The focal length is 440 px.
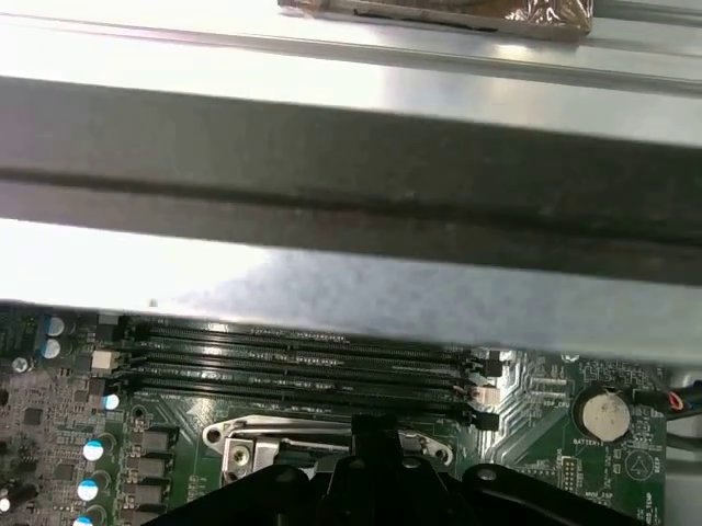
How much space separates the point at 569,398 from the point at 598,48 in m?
0.178

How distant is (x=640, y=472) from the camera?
0.181 m

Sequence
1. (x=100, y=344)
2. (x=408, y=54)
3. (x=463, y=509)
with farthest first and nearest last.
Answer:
1. (x=408, y=54)
2. (x=100, y=344)
3. (x=463, y=509)

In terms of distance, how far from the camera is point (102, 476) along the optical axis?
17.3 centimetres

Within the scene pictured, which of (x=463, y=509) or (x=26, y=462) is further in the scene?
(x=26, y=462)

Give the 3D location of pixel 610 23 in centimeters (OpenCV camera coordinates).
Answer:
(13.7, -12.8, 22.6)

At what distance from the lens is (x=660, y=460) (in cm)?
18.2

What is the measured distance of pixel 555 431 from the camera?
182mm

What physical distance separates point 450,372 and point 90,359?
14.9 cm

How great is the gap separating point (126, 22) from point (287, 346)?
181 mm

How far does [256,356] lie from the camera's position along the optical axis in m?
0.180

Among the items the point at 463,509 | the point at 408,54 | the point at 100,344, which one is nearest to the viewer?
the point at 463,509

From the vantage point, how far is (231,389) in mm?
179

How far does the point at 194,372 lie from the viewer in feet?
0.586

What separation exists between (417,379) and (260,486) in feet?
0.307

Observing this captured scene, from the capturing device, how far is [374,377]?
180 millimetres

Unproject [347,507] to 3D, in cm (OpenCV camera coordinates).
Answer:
(0.0, 4.9, 8.9)

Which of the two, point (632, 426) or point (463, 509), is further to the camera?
point (632, 426)

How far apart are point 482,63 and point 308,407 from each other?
189 millimetres

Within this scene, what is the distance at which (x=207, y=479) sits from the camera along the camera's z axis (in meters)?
0.174

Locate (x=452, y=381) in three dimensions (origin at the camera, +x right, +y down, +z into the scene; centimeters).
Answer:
(4.3, 4.7, 17.9)

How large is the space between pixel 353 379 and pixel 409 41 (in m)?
0.169

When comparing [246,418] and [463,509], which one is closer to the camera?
[463,509]
